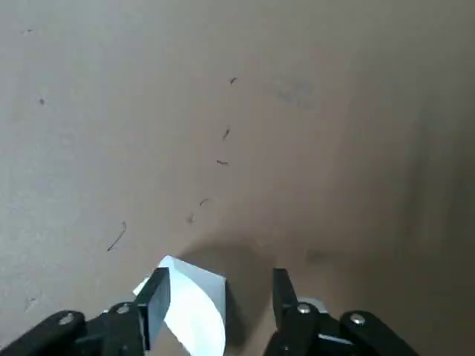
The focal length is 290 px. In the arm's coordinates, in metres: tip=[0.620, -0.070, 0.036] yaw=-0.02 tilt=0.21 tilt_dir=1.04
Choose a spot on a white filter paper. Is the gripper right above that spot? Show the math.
White filter paper: at (195, 304)
Where the gripper would land: (220, 266)
Gap right in the picture: about -0.015 m
Gap up in the picture: about -0.014 m
Picture right, in the arm's axes = (cos(yaw), sin(yaw)) = (cos(-0.02), sin(-0.02)) = (1.000, -0.020)
Picture up, in the arm's axes = (-sin(yaw), cos(yaw)) = (0.020, 1.000)
Move = gap right * picture right + gap up * picture up = -0.015 * (1.000, -0.020) + (-0.014) * (0.020, 1.000) = (-0.015, -0.014) m
New position = tip + move = (0.620, -0.070) + (-0.015, -0.014) = (0.605, -0.084) m
Length of the move = sqrt((-0.015)^2 + (-0.014)^2) = 0.021 m
Lined up (within 0.02 m)? 0.021 >= 0.02, so no
